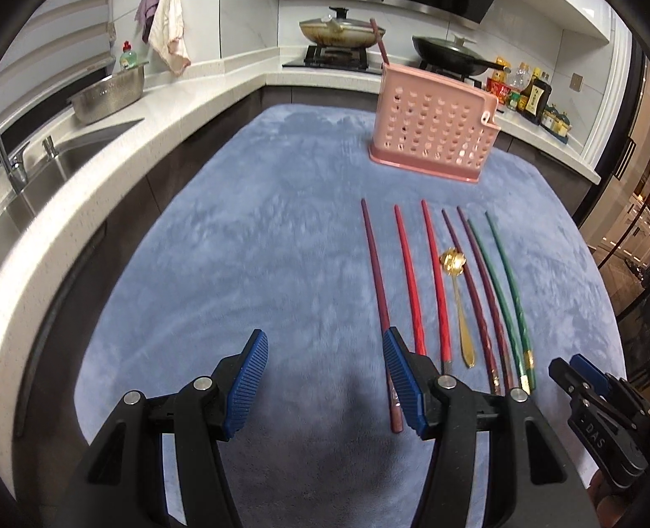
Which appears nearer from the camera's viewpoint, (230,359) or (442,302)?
(230,359)

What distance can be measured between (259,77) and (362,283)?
655mm

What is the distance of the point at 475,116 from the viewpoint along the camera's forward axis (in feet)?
0.862

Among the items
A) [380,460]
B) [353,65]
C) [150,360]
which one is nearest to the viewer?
[380,460]

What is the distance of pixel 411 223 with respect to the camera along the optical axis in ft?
0.901

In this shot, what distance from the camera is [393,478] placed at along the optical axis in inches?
4.92

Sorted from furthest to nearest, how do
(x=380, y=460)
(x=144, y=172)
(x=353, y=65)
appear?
(x=353, y=65) > (x=144, y=172) > (x=380, y=460)

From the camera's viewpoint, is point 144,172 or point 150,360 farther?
point 144,172

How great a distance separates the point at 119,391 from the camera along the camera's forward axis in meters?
0.141

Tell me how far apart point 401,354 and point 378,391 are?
90 millimetres

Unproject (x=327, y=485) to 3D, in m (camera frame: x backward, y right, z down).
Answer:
(-0.123, 0.002, 0.146)

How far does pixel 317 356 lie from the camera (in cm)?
18.1

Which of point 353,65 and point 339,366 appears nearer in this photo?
point 339,366

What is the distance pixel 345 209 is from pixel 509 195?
0.307m

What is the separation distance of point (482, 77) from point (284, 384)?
1.460 metres

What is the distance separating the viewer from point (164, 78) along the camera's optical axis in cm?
56.0

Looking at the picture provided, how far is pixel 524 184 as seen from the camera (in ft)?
1.266

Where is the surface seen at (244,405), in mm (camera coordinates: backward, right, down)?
(-81, -29, 52)

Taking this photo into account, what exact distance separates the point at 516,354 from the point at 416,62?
1.272m

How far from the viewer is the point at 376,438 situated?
0.145 m

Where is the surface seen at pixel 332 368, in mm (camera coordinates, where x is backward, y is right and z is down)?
(-176, 6, 76)

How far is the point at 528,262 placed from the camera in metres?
0.255

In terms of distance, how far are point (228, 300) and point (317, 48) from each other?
0.971m
